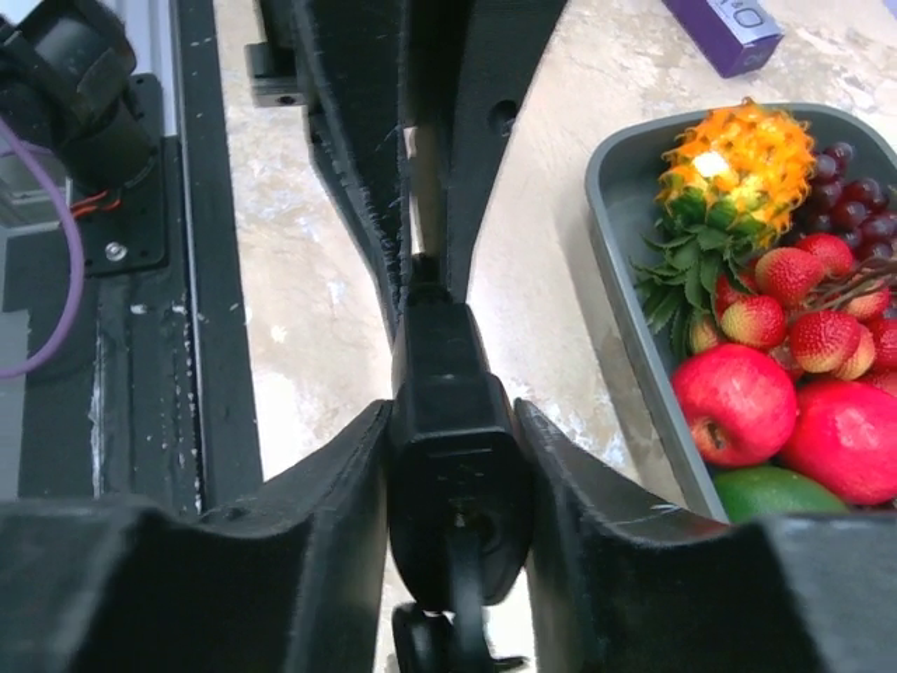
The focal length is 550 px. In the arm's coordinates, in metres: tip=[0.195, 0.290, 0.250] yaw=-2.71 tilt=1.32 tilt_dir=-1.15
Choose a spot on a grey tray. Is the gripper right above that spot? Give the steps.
Grey tray: pixel (624, 171)
Spot straight below the gripper: (454, 411)
Error right in the image ≈ 0.146 m
Error up in the image ≈ 0.272 m
Image right, in the arm's axes = (cos(yaw), sin(yaw)) = (cos(-2.71), sin(-2.71)) = (-0.908, -0.418)
Image up, in the arm's axes = (-sin(yaw), cos(yaw)) = (0.418, -0.908)
Move = error right * image right + error up * image up = 0.146 * (-0.908, -0.418) + 0.272 * (0.418, -0.908) = (-0.019, -0.308) m
Target = tip + move = (0.195, 0.290) + (-0.019, -0.308) = (0.176, -0.018) m
Distance to move = sqrt((-0.019)^2 + (-0.308)^2) = 0.309 m
Lined up (within 0.02 m)? 0.309 >= 0.02, so no
